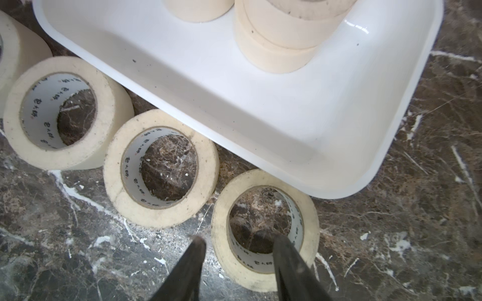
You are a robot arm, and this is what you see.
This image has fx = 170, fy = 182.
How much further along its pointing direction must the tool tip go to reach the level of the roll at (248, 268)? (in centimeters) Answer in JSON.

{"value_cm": 3.9}

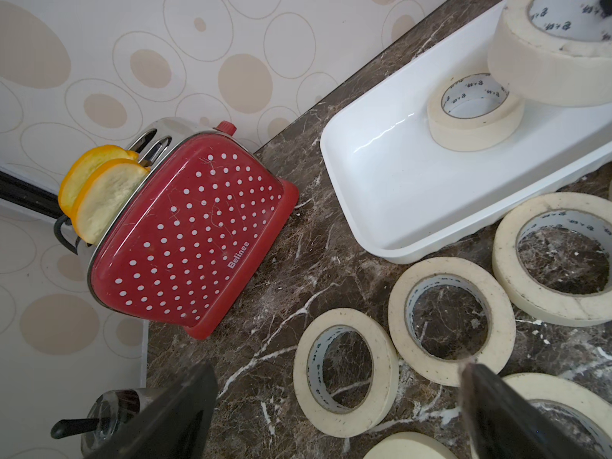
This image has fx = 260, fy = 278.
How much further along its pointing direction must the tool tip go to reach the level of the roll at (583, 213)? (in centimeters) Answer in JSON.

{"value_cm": 16.1}

